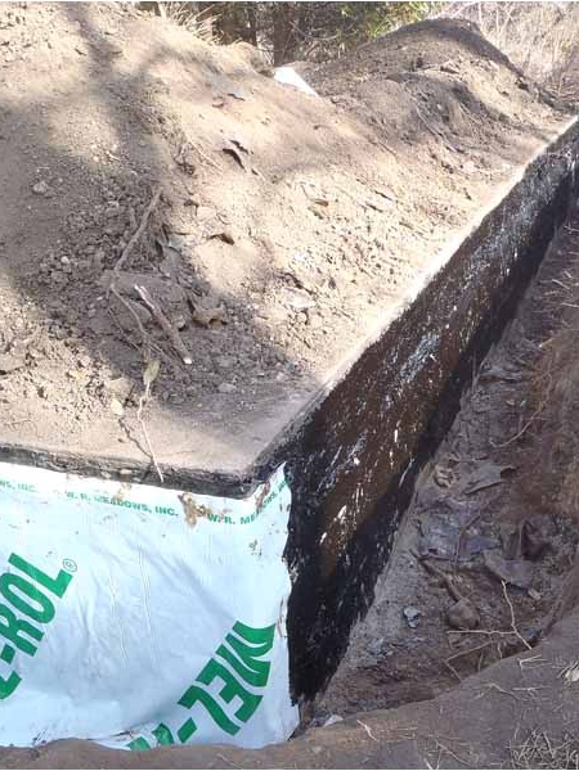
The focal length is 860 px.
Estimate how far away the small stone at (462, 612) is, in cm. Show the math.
Edge pixels: (445, 615), (479, 615)
Real span: about 14.4 cm
Span in pixels = 479 - 445 = 34 px
Depth = focal length * real span / span in pixels = 860 * 14.4 / 34 = 364.2 cm
